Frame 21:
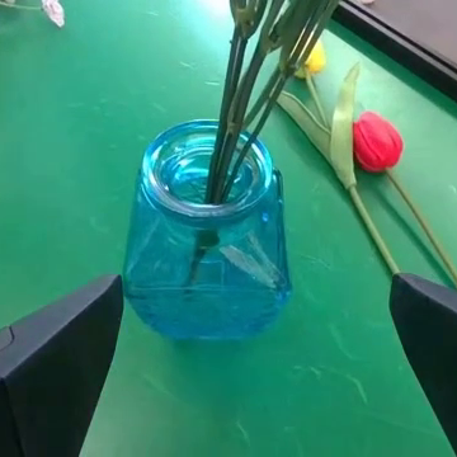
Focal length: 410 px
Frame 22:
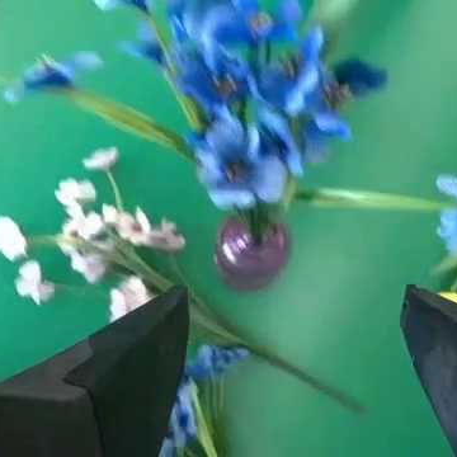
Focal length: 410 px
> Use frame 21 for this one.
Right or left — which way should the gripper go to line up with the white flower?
Left.
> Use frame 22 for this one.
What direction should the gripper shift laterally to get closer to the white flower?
Left.
